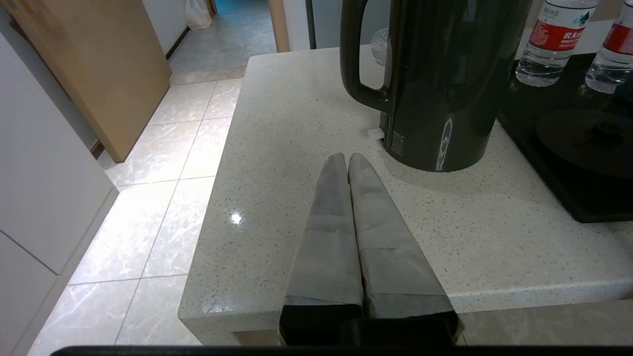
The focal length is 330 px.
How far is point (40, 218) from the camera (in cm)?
129.7
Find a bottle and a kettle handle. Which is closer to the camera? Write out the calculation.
Bottle: pixel (537, 72), depth ≈ 53.0 cm
Kettle handle: pixel (370, 97), depth ≈ 38.3 cm
Comparison: 38.3 < 53.0
Closer: kettle handle
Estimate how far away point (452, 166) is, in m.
0.410
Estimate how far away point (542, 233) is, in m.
0.334
